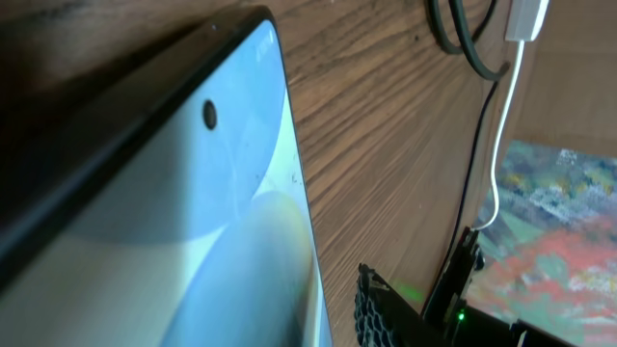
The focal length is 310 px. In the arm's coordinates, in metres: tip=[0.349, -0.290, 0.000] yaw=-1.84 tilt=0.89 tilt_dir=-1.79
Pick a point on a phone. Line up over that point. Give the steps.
Phone: at (185, 246)
Spot straight below the gripper: (270, 263)
Error right in the picture ≈ -0.034 m
Error up in the picture ≈ 0.032 m
Picture right, in the arm's axes = (cos(yaw), sin(yaw)) = (cos(-1.84), sin(-1.84)) = (-0.266, -0.964)
Picture up, in the arm's axes = (-sin(yaw), cos(yaw)) = (0.964, -0.266)
Move = error right * picture right + error up * picture up = -0.034 * (-0.266, -0.964) + 0.032 * (0.964, -0.266) = (0.040, 0.024) m
New position = tip + move = (0.349, -0.290) + (0.040, 0.024) = (0.389, -0.266) m
Length of the move = sqrt(0.040^2 + 0.024^2) = 0.047 m
Lined up before moving (within 0.02 m)? 0.047 >= 0.02, so no
